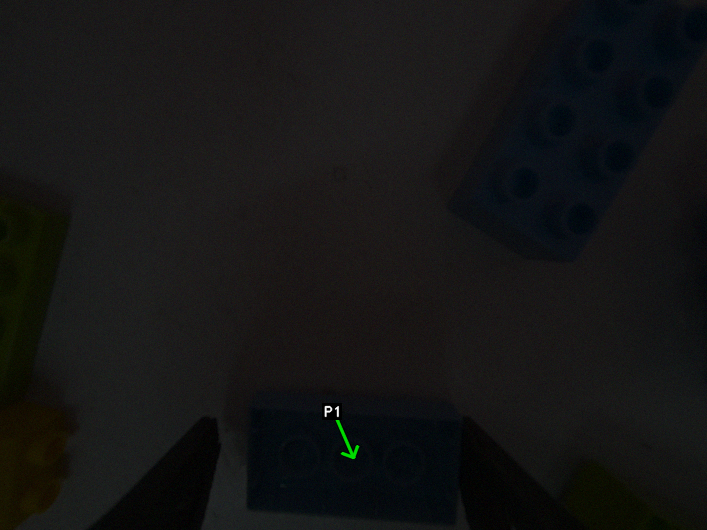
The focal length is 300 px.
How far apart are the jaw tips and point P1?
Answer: 11 millimeters
